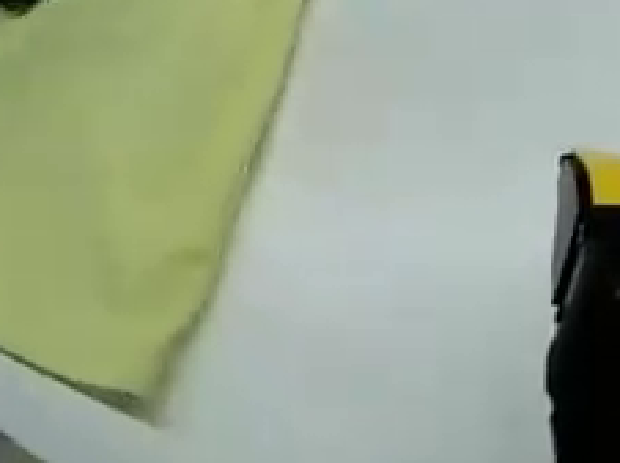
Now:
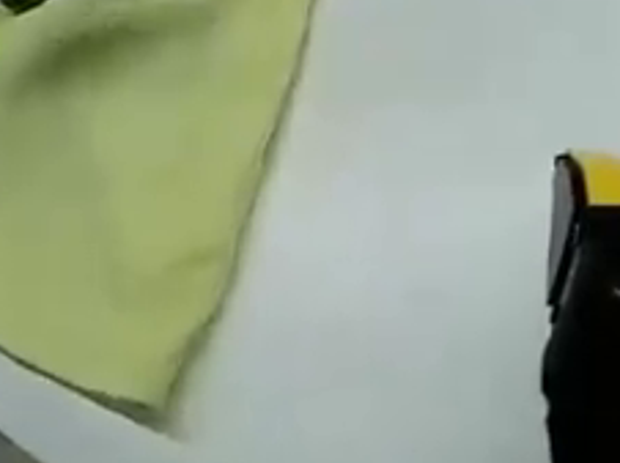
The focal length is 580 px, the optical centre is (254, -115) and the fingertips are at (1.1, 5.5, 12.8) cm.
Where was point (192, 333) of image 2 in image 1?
[180, 328]
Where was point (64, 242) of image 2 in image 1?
[56, 240]
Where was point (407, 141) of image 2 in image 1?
[389, 151]
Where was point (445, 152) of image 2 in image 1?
[426, 162]
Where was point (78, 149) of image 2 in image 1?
[70, 151]
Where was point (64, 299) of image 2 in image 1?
[56, 295]
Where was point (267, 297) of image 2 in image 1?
[254, 295]
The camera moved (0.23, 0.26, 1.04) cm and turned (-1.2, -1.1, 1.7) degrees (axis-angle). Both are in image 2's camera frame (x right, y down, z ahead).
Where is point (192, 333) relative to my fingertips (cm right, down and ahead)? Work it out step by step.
Same point in image 1: (180, 328)
Lens distortion: noticeable, but triangulation still works here
Corrected for the turn = (180, 328) rotated by (1.2, 1.1, -1.7) degrees = (205, 310)
Disparity in y = 310 − 333 = -23 px
Pixels from centre = 310 − (-115) = 425 px
Depth = (focal length × move down − pixels from centre × move ahead) ÷ disparity = (580 × 0.26 − 425 × 1.04) ÷ (-23) = (150.8 − 442) ÷ (-23) = -291.2 ÷ (-23) = 12.7 cm
Right of the camera ≈ -1.8 cm
Down from the camera ≈ 12.7 cm
Offset = (right, down, depth) − fingertips = (-1.8, 12.7, 12.7) − (1.1, 5.5, 12.8) = (-2.9, 7.2, -0.1) cm
Between the fingers? no
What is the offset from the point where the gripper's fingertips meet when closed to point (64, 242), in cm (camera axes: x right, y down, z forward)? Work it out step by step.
Same point in image 1: (56, 240)
Lens distortion: noticeable, but triangulation still works here
Corrected for the turn = (56, 240) rotated by (1.2, 1.1, -1.7) degrees = (81, 227)
Disparity in x = 81 − 64 = 17 px
Pixels from centre = 81 − 254 = -173 px
Depth = (focal length × move right − pixels from centre × move ahead) ÷ disparity = (580 × 0.23 − (-173) × 1.04) ÷ 17 = (133.4 − (-179.92)) ÷ 17 = 313.32 ÷ 17 = 18.4 cm
Right of the camera ≈ -7.3 cm
Down from the camera ≈ 13.8 cm
Offset = (right, down, depth) − fingertips = (-7.3, 13.8, 18.4) − (1.1, 5.5, 12.8) = (-8.4, 8.3, 5.6) cm
Between the fingers? no
